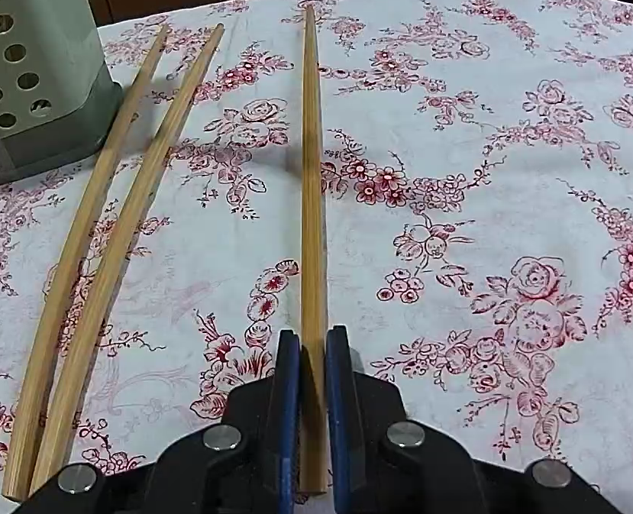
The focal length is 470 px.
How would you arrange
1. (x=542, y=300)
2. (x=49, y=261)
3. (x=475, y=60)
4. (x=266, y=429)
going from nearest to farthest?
1. (x=266, y=429)
2. (x=542, y=300)
3. (x=49, y=261)
4. (x=475, y=60)

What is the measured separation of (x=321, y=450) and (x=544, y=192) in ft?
0.412

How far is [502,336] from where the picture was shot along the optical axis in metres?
0.133

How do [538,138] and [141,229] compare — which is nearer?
[141,229]

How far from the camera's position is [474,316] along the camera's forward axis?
0.452 ft

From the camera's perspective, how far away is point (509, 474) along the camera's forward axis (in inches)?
2.95

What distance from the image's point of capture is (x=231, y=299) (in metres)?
0.147

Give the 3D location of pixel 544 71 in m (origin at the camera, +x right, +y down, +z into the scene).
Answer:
(0.124, -0.099, 0.221)

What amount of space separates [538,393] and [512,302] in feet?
0.103

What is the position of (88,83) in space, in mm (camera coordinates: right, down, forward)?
(-104, -78, 186)

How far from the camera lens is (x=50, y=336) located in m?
0.137

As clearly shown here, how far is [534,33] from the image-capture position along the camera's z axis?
0.814ft

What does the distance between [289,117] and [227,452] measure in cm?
15.7

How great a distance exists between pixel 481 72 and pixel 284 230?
5.57 inches

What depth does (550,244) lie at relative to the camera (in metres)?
0.152

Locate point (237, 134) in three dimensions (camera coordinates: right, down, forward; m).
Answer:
(-0.034, -0.053, 0.197)

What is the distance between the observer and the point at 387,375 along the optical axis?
129 mm

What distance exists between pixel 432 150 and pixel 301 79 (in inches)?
3.11

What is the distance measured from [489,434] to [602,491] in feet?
0.128

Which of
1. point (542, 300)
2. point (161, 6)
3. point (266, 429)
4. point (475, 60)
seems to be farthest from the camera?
point (161, 6)

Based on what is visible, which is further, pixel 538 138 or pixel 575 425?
pixel 538 138

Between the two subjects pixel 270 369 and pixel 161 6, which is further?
pixel 161 6

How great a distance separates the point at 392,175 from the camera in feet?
0.580
